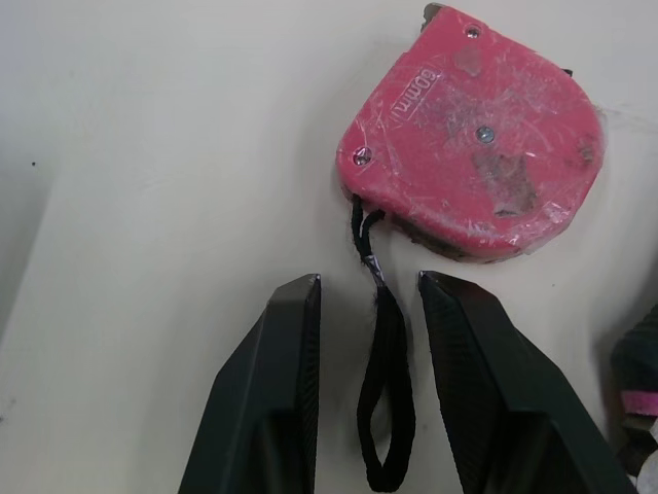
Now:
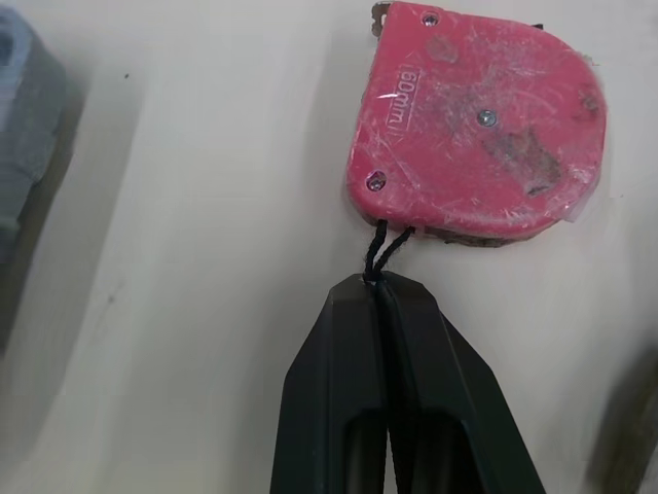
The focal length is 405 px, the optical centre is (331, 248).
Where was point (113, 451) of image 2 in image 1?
out of view
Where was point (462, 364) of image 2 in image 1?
on the gripper
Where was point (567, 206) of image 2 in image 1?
moved
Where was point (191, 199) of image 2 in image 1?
[106, 291]
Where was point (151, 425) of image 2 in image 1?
out of view
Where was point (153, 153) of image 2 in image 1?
[67, 241]
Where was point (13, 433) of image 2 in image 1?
out of view
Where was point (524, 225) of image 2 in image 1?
moved
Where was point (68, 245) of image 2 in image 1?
out of view
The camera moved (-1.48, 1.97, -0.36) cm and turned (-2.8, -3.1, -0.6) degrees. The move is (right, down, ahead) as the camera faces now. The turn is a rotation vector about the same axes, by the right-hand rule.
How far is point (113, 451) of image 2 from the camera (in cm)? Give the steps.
In image 1: out of view, so can't triangulate
Depth by eye ≈ 9.9 cm
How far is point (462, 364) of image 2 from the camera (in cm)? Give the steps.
In image 1: it moves with the camera, so can't triangulate
Depth by eye ≈ 6.5 cm
